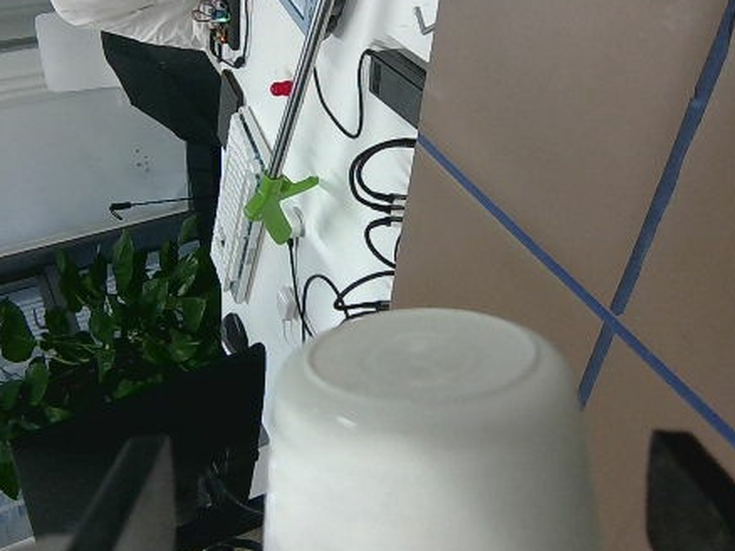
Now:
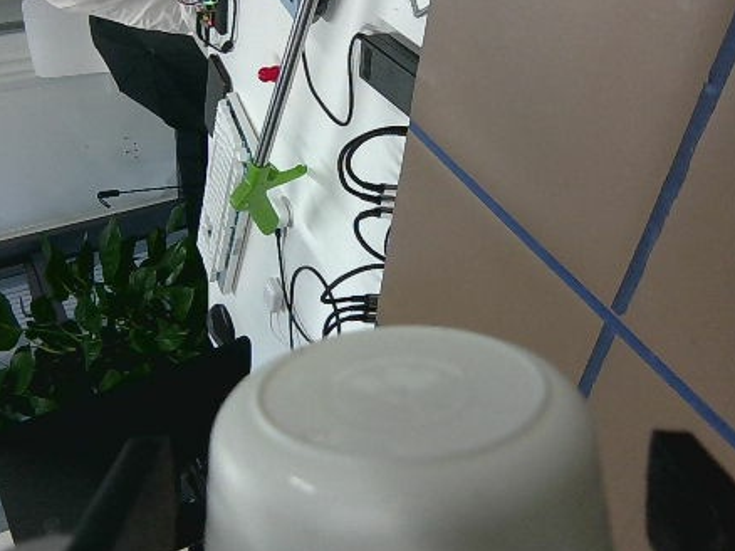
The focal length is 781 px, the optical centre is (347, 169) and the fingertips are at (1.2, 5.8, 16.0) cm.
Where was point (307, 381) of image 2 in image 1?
[347, 350]
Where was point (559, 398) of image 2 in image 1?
[546, 358]
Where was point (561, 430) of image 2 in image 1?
[548, 382]
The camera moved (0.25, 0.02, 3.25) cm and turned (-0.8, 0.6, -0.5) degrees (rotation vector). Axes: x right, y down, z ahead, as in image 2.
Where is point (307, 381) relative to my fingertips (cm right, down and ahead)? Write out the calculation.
In image 1: (347, 350)
Lens distortion: small
Corrected for the turn = (347, 350) rotated by (0.8, -0.6, 0.5) degrees = (337, 339)
Shift in y = 339 - 381 = -42 px
Pixels from centre = 339 - 169 = 170 px
Depth = (focal length * move down - pixels from centre * move ahead) / shift = (781 * 0.02 - 170 * 3.25) / (-42) = (15.62 - 552.5) / (-42) = -536.88 / (-42) = 12.8 cm
Right of the camera = (x - centre x) * depth / focal length = (307 - 347) * 12.8 / 781 = -0.7 cm
Down from the camera = (y - centre y) * depth / focal length = (381 - 169) * 12.8 / 781 = 3.5 cm
From the fingertips = (right, down, depth) - fingertips = (-0.7, 3.5, 12.8) - (1.2, 5.8, 16.0) = (-1.9, -2.3, -3.2) cm
Between the fingers? no
